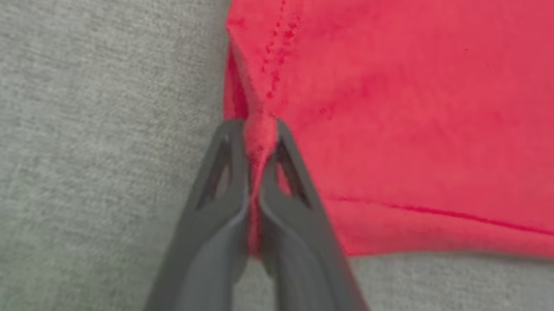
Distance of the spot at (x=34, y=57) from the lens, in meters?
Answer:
0.116 meters.
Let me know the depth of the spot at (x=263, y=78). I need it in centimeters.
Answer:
12.4 centimeters.
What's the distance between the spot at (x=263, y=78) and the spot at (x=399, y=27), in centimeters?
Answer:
5.5 centimeters.
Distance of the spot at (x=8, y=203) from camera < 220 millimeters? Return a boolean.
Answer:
True
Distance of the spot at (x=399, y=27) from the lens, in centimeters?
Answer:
15.2 centimeters.
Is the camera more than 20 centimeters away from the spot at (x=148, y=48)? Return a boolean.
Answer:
False
